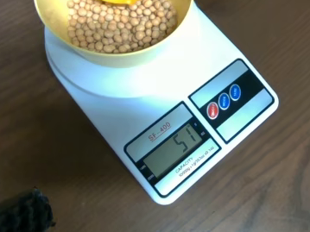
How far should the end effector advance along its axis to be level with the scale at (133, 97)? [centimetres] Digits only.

15.4

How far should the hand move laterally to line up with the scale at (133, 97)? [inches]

1.8 to the left

